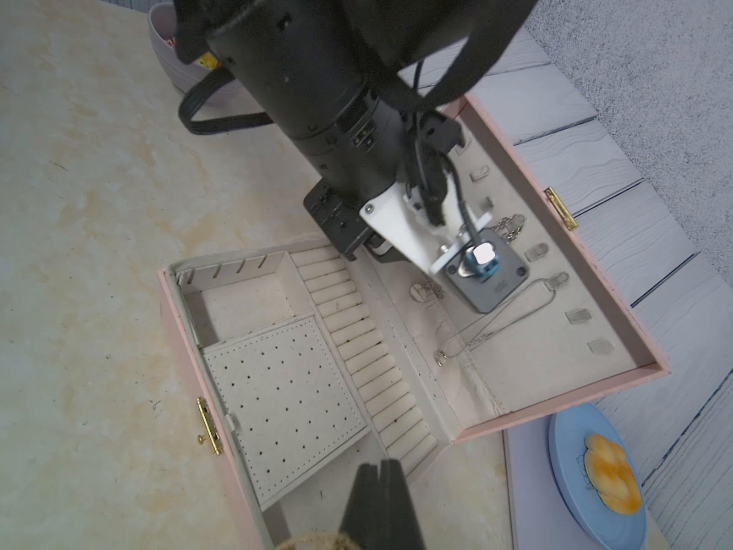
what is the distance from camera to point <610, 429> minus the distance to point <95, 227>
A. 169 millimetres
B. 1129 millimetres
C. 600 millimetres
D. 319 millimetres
A
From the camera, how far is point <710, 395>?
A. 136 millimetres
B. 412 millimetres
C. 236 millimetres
B
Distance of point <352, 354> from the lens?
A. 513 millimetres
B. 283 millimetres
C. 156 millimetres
B
